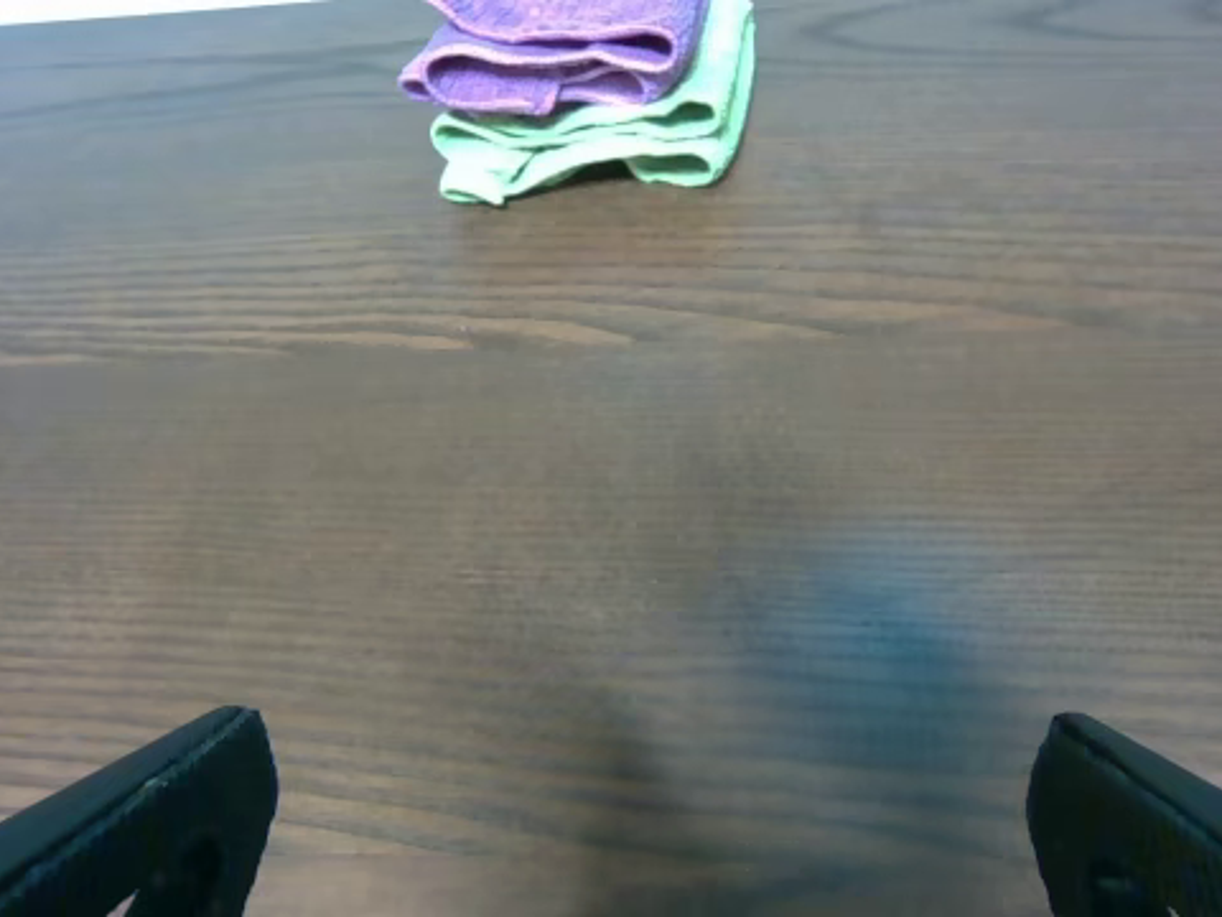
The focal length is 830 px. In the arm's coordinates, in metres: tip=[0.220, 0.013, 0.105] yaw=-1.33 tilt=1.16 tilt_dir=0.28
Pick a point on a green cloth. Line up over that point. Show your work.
Green cloth: at (515, 154)
Where the gripper would land: below the image
Gap right in the image ~ -0.066 m
Gap up in the image ~ 0.307 m
Image right, in the arm's axes = (cos(yaw), sin(yaw)) = (cos(-1.33), sin(-1.33)) = (0.238, -0.971)
Image up, in the arm's axes = (-sin(yaw), cos(yaw)) = (0.971, 0.238)
Move = gap right * image right + gap up * image up = -0.066 * (0.238, -0.971) + 0.307 * (0.971, 0.238) = (0.282, 0.137) m
Target = tip + move = (0.220, 0.013) + (0.282, 0.137) = (0.502, 0.150) m
Distance to move = sqrt(0.282**2 + 0.137**2) = 0.314 m
Lined up before moving (within 0.02 m)? 0.314 >= 0.02, so no
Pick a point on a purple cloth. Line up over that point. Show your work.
Purple cloth: at (525, 54)
Where the gripper would land: below the image
Gap right in the image ~ -0.055 m
Gap up in the image ~ 0.316 m
Image right, in the arm's axes = (cos(yaw), sin(yaw)) = (cos(-1.33), sin(-1.33)) = (0.238, -0.971)
Image up, in the arm's axes = (-sin(yaw), cos(yaw)) = (0.971, 0.238)
Move = gap right * image right + gap up * image up = -0.055 * (0.238, -0.971) + 0.316 * (0.971, 0.238) = (0.294, 0.129) m
Target = tip + move = (0.220, 0.013) + (0.294, 0.129) = (0.514, 0.142) m
Distance to move = sqrt(0.294**2 + 0.129**2) = 0.321 m
Lined up before moving (within 0.02 m)? 0.321 >= 0.02, so no
